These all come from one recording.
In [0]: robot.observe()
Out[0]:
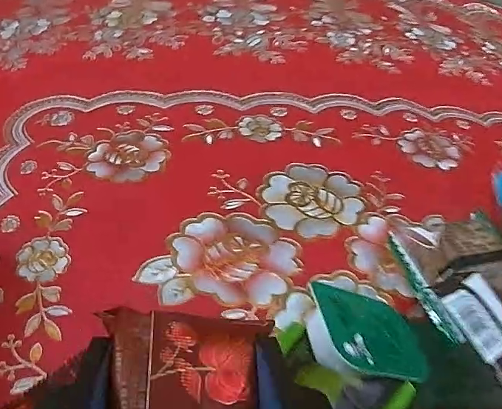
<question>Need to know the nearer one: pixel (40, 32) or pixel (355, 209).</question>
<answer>Pixel (355, 209).</answer>
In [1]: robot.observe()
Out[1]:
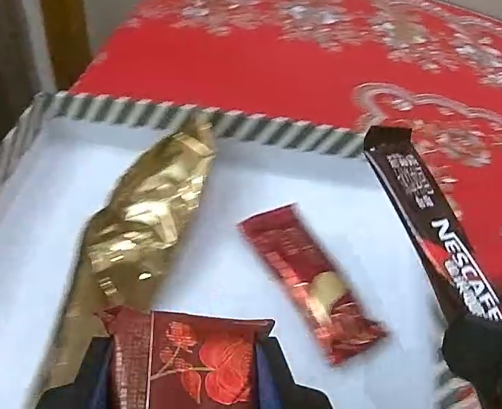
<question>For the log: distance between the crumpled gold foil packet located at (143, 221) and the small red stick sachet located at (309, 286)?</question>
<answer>Approx. 0.080 m.</answer>
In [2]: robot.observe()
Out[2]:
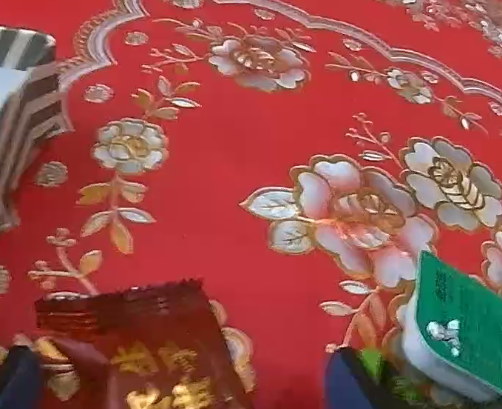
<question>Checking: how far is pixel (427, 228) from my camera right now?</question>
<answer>Approx. 0.175 m.</answer>
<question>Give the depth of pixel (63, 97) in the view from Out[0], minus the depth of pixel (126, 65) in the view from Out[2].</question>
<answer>0.100 m.</answer>
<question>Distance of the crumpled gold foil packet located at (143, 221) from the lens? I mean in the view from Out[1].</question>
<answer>Approx. 0.199 m.</answer>
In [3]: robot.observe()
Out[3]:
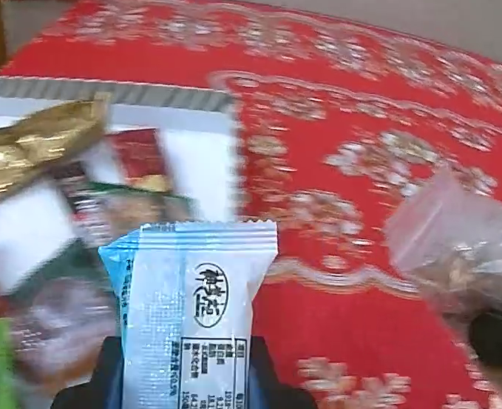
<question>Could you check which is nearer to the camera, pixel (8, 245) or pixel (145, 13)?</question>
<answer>Pixel (8, 245).</answer>
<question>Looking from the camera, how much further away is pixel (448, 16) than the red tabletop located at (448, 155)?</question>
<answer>Approx. 0.308 m.</answer>
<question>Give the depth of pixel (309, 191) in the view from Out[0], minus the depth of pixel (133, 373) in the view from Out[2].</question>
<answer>0.160 m.</answer>
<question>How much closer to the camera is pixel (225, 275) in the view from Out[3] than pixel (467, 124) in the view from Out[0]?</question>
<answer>0.214 m.</answer>
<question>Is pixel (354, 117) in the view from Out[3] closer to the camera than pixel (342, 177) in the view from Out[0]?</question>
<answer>No.</answer>
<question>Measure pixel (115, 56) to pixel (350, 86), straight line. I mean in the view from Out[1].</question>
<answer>Approx. 0.193 m.</answer>
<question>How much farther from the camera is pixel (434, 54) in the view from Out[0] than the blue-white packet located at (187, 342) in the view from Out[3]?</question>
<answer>0.299 m.</answer>
